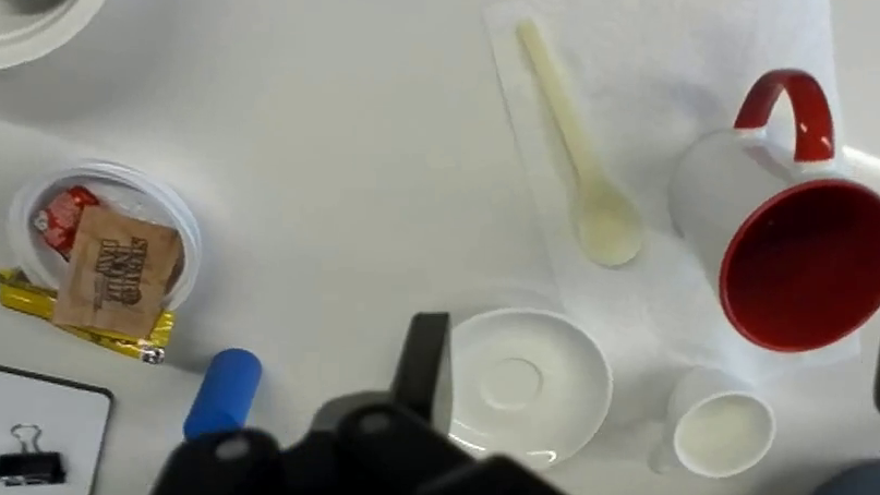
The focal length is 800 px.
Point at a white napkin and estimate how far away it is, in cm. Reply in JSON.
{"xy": [671, 28], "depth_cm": 42.1}
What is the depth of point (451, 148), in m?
0.44
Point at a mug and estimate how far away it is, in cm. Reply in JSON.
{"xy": [792, 233], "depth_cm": 43.2}
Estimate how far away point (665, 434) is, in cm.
49.1
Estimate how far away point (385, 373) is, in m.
0.49
